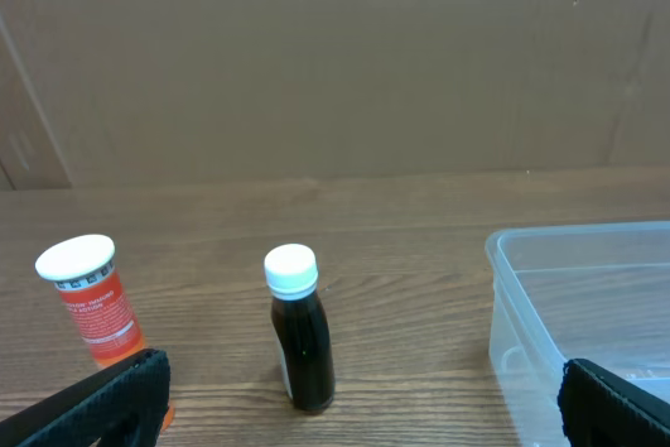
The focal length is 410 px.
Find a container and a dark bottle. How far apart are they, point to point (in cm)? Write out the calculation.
Container: at (635, 296), depth ≈ 30.6 cm
Dark bottle: at (290, 264), depth ≈ 23.1 cm
Difference in the image plane ≈ 24.8 cm
Depth difference = 30.6 - 23.1 = 7.5 cm
Straight-line distance = sqrt(difference in the image plane^2 + depth difference^2) = sqrt(24.8^2 + 7.5^2) = 25.9 cm
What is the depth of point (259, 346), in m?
0.327
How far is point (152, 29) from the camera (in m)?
0.506
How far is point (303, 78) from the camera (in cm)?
54.2
